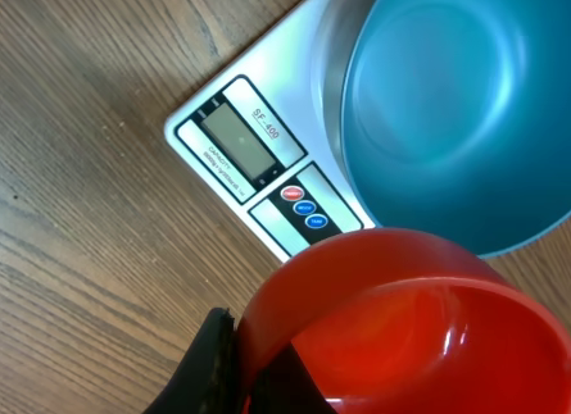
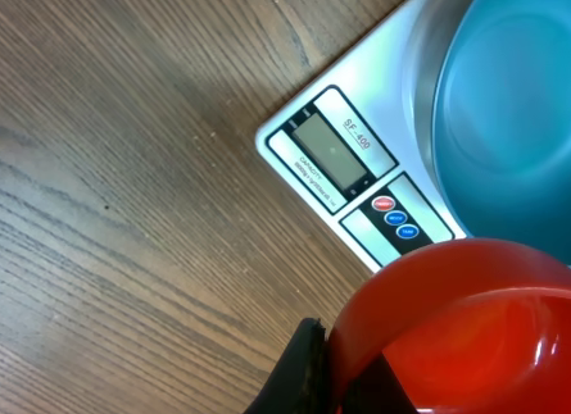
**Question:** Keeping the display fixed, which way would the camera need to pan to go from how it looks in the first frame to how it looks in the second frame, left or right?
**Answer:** Left

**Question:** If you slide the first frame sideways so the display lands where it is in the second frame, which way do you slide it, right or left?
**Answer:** Right

